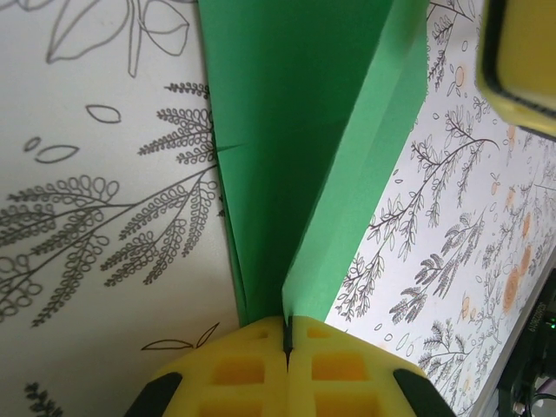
the green paper sheet at <287, 129> camera range: 3 inches.
depth reading for the surface at <162, 148>: 3 inches.
true distance the green paper sheet at <287, 129> to the surface at <407, 281>: 4 inches.
the surface at <215, 254> camera range: 3 inches.
the surface at <195, 140> depth value: 3 inches.
the surface at <407, 281> depth value: 6 inches.
